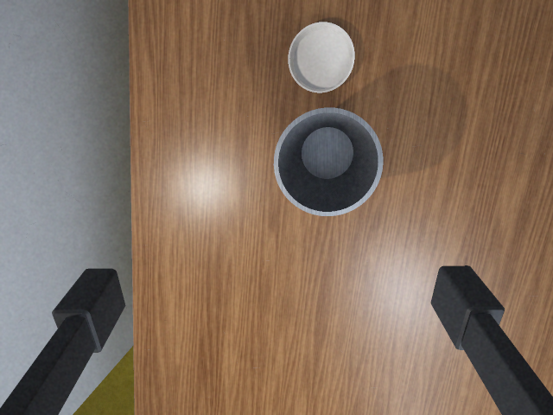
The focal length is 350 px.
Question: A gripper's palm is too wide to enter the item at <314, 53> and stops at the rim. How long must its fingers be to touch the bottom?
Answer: About 1.3 centimeters.

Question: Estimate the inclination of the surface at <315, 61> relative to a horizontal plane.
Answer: About 0 deg.

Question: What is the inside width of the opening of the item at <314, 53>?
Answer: About 6.9 centimeters.

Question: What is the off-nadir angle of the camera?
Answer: About 15 deg.

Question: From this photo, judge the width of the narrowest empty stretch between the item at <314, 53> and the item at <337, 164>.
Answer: About 3.1 centimeters.

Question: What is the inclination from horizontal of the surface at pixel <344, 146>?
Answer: About 0 deg.

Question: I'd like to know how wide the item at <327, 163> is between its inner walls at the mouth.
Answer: About 8.7 centimeters.

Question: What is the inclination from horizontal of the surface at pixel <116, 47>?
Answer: About 90 deg.

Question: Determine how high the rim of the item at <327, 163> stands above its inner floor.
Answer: About 11.4 centimeters.

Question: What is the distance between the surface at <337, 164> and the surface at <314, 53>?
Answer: About 12.8 centimeters.

